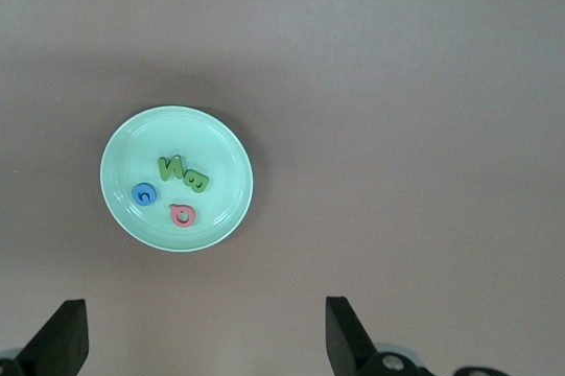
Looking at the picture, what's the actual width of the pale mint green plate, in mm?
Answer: ~197 mm
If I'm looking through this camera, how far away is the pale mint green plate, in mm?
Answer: ~526 mm
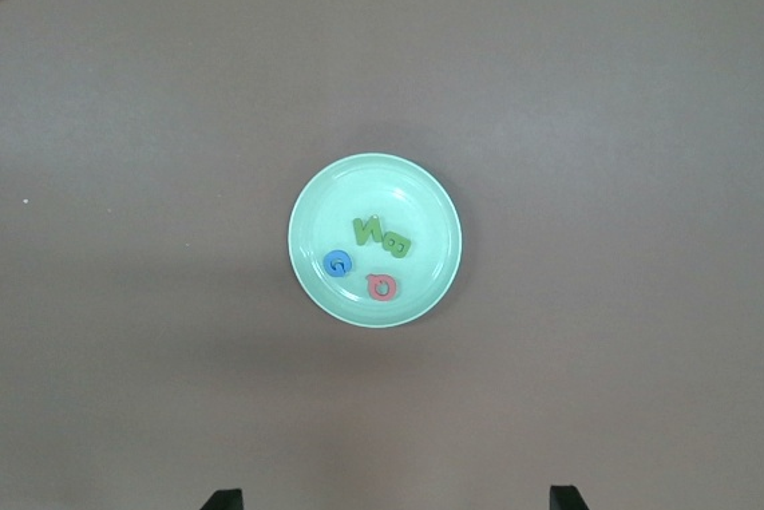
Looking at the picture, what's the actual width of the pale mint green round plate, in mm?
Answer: ~197 mm
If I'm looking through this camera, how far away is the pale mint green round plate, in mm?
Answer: ~607 mm
